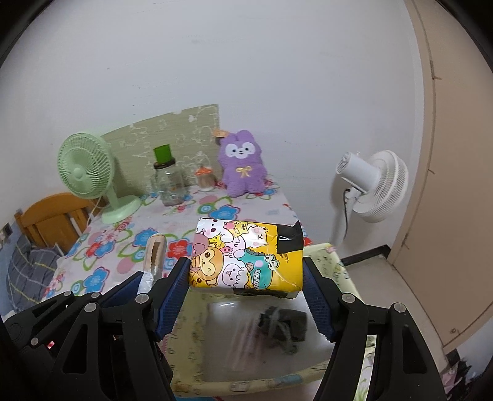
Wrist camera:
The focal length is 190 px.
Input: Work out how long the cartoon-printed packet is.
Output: Around 6.7 centimeters long.
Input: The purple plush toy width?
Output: Close to 12.1 centimeters.
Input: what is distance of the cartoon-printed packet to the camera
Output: 11.0 centimeters or so.
